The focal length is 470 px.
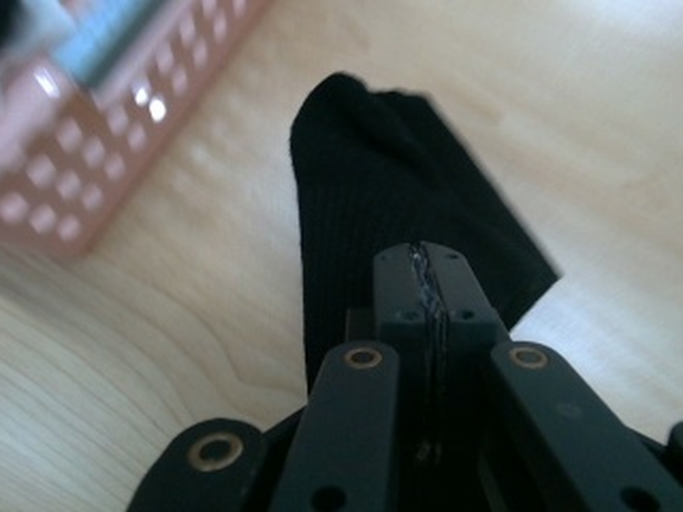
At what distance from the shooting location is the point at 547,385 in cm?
6.3

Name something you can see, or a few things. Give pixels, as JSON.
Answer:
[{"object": "black sock", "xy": [372, 182]}]

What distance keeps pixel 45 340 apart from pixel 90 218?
0.188ft

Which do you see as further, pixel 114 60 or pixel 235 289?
pixel 235 289

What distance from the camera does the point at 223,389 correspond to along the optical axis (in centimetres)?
20.0

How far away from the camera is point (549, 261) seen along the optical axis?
0.196 metres

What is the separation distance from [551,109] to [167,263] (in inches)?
7.44

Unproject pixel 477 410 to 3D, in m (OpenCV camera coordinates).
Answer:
(0.024, 0.027, 0.081)

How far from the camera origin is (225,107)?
0.724 feet

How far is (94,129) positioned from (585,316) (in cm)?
20.7

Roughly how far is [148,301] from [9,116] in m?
0.095

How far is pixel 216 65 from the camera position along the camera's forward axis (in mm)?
217

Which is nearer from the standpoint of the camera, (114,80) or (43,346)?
(114,80)

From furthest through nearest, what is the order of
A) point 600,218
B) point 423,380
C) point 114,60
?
point 600,218 > point 114,60 > point 423,380

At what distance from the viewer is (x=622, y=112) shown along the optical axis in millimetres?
207

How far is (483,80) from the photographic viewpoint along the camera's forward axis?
214 mm

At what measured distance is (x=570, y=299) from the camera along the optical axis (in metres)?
0.195

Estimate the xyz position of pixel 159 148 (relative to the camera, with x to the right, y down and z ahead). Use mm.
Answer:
(-81, -48, 214)
